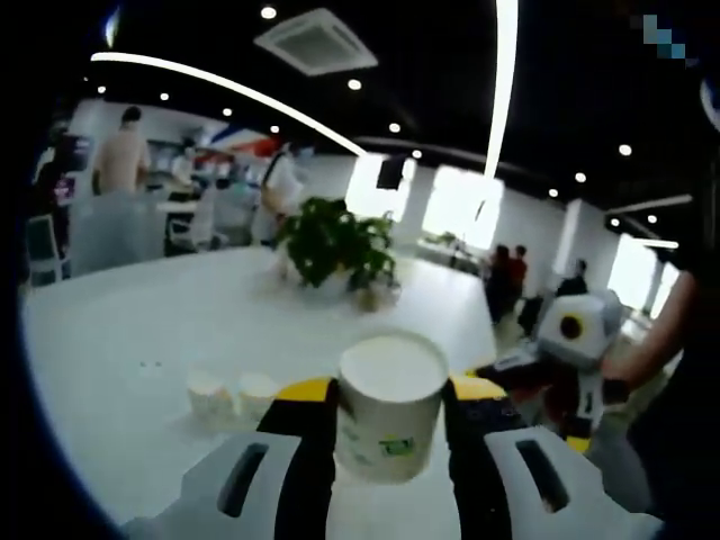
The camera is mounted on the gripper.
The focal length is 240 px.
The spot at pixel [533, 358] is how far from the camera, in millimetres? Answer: around 206 millimeters
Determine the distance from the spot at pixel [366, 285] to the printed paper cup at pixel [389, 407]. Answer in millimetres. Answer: around 675 millimeters
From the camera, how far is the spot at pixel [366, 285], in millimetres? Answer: around 761 millimeters
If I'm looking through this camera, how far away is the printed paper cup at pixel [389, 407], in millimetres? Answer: around 88 millimeters
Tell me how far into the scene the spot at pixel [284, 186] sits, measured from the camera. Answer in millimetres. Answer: around 1290 millimeters
